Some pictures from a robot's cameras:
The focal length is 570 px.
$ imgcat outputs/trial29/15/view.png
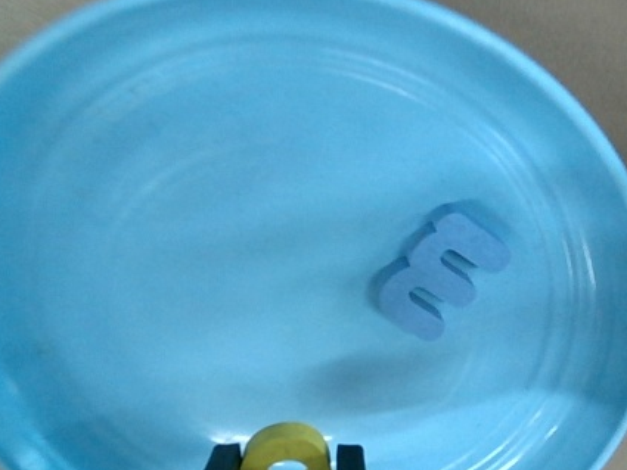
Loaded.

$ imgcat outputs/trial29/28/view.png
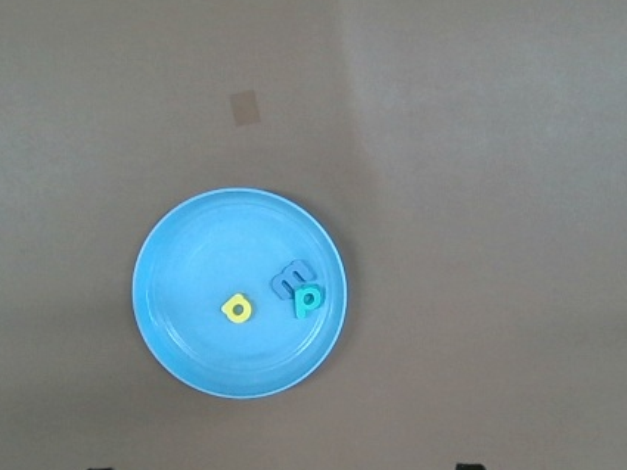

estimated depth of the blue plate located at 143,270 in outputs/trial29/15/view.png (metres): 0.168
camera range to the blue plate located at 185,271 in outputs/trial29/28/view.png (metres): 0.544
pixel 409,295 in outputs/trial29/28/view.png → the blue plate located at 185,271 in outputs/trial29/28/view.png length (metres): 0.216
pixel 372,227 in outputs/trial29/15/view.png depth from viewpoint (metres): 0.159
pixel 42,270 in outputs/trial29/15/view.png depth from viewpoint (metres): 0.163
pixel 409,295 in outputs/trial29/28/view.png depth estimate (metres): 0.550
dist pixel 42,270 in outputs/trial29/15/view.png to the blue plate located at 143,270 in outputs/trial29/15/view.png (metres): 0.028
